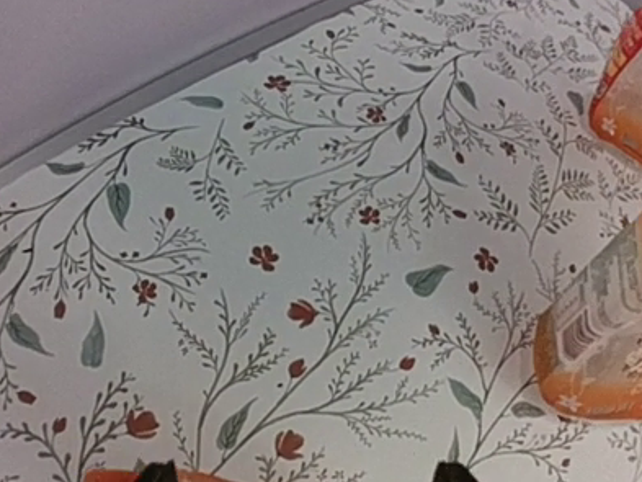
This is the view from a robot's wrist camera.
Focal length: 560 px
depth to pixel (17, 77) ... 11.3 in
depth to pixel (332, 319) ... 12.2 in
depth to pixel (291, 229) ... 13.1 in
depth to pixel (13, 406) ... 9.7 in
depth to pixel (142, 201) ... 12.7 in
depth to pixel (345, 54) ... 16.8 in
